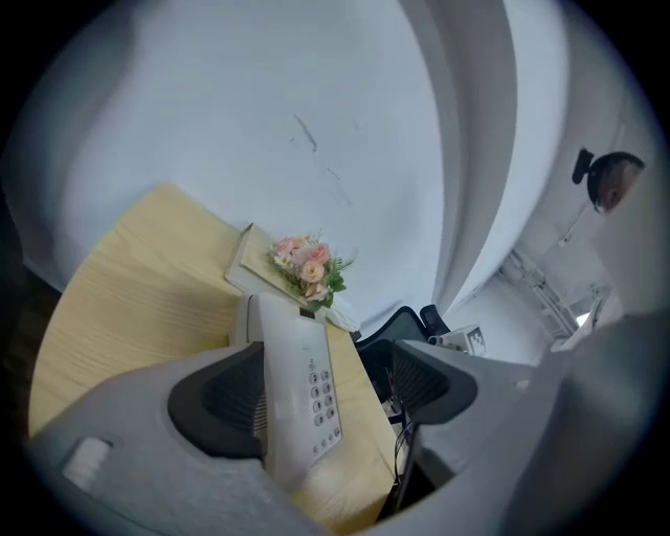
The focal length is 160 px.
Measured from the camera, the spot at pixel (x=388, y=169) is 368 mm away.
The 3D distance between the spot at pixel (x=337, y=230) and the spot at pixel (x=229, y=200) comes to 287 mm.
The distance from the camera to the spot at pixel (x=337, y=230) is 452 mm.
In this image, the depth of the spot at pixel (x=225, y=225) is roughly 299 mm.
